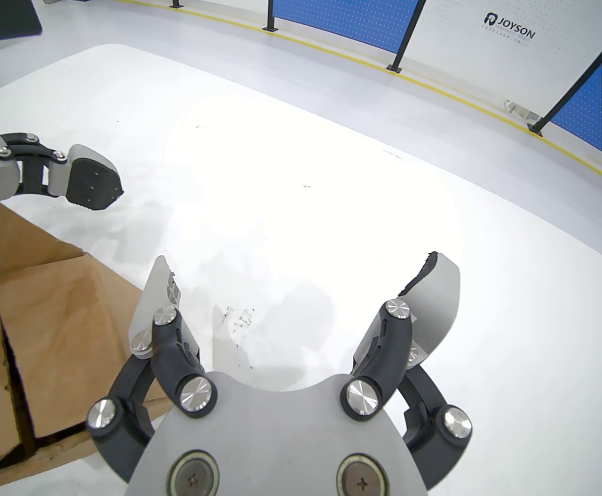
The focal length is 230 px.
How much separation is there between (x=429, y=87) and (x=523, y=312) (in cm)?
247.9

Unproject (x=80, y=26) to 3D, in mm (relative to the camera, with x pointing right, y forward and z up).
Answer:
(-2127, 2069, 2397)

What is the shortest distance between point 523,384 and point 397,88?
7.548 ft

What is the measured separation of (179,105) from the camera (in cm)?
32.8

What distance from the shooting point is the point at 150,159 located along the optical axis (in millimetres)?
270

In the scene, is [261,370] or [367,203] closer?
[261,370]

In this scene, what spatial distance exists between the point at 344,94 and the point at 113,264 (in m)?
1.973

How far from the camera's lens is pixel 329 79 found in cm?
173.8

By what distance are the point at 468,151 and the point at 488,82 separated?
3.118 feet

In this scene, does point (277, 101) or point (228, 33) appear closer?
point (277, 101)

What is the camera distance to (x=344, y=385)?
0.063 metres

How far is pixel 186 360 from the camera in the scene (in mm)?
75

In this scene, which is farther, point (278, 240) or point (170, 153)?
point (170, 153)

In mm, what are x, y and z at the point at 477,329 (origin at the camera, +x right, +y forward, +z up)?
(178, 198, -71)

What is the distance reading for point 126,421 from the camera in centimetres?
7.0

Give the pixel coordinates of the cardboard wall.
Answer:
[61, 339]

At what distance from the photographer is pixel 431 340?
0.073 m

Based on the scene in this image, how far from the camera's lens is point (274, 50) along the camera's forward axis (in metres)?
1.917
